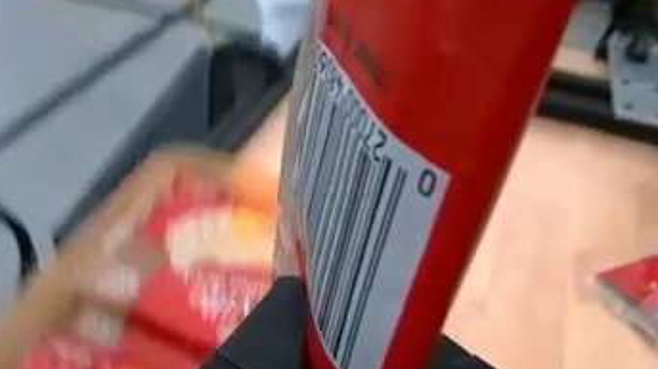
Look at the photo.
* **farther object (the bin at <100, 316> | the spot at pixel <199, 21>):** the spot at pixel <199, 21>
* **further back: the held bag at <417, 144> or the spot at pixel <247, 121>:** the spot at pixel <247, 121>
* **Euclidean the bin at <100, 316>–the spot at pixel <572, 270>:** 30.5 cm
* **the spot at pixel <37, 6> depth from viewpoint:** 266.0 cm
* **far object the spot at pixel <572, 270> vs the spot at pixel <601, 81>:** the spot at pixel <601, 81>
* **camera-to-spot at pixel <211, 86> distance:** 58.3 cm
